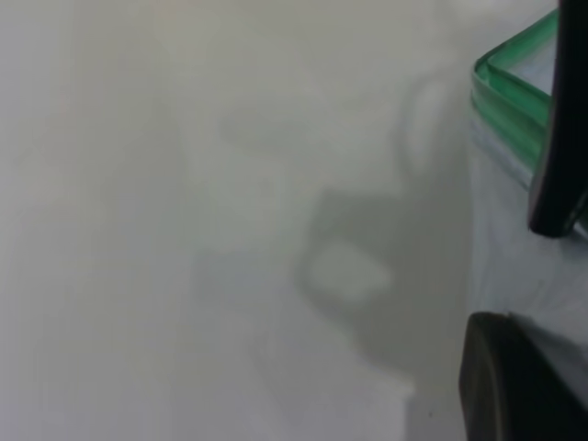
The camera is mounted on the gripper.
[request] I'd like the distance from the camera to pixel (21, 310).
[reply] 310 millimetres, roughly.
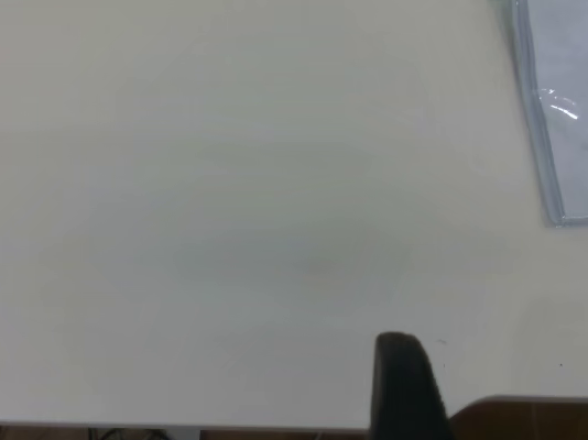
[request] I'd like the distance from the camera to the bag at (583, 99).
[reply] 560 millimetres, roughly.
